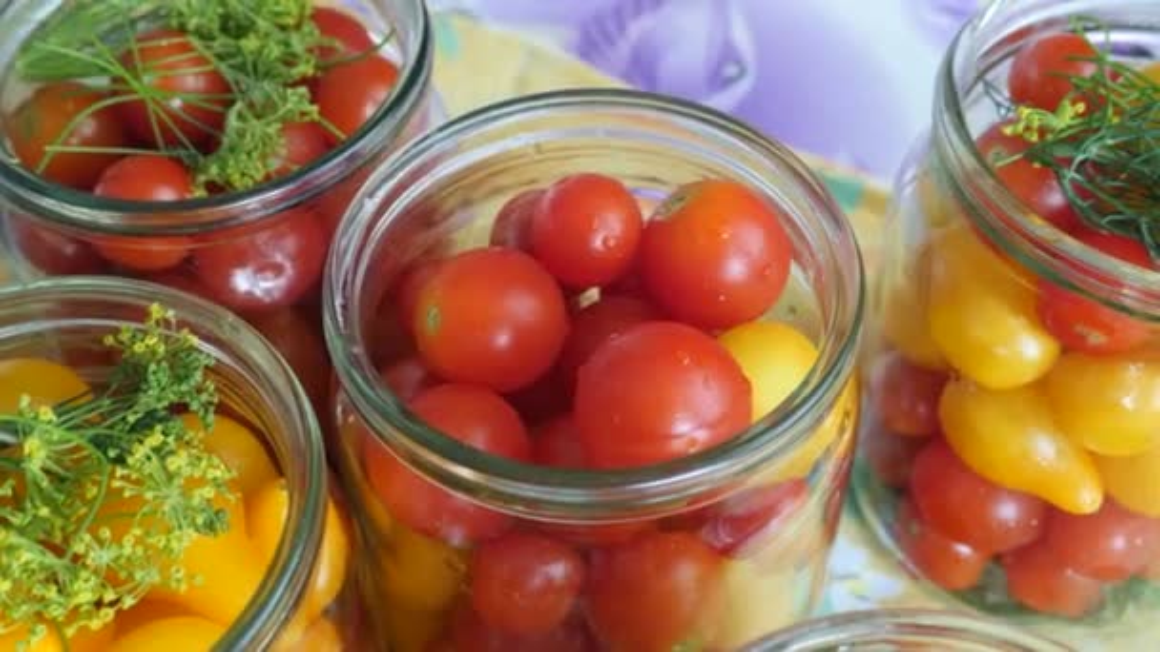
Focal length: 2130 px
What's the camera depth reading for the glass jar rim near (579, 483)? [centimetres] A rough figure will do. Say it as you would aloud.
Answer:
Thirty-four centimetres.
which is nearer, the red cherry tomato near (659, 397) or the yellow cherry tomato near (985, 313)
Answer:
The red cherry tomato.
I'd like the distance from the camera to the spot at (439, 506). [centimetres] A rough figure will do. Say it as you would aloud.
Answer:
Thirty-five centimetres.
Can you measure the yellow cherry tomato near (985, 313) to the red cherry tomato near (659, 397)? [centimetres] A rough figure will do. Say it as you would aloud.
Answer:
Eight centimetres.
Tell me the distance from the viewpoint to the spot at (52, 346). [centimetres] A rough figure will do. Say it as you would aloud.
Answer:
Thirty-seven centimetres.
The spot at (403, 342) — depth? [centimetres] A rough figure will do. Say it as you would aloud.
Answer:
Thirty-nine centimetres.
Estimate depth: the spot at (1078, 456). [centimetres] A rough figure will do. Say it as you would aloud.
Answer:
Forty centimetres.
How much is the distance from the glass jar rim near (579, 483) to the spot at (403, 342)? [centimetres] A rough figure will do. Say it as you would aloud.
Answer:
Six centimetres.
